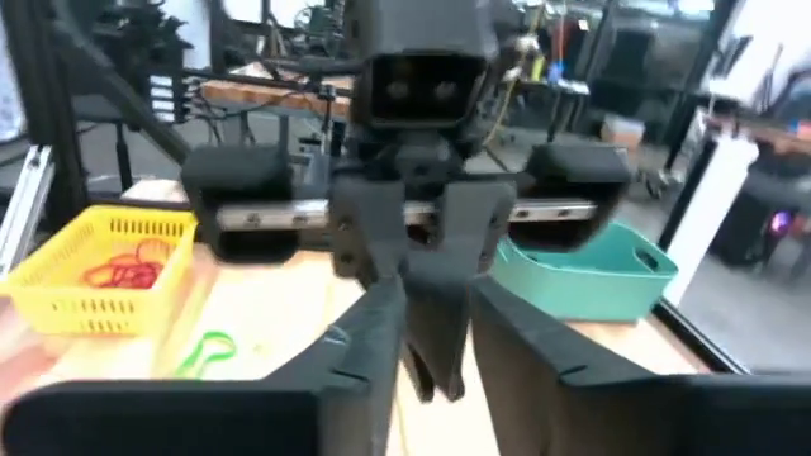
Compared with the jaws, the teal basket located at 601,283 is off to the right.
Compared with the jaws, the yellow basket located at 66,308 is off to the left.
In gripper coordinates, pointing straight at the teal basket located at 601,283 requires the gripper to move down.
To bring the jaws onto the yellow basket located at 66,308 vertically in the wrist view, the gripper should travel 12.7 centimetres down.
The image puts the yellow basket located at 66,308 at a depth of 33.5 centimetres.
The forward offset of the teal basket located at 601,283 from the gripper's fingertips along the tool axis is 30.2 centimetres.
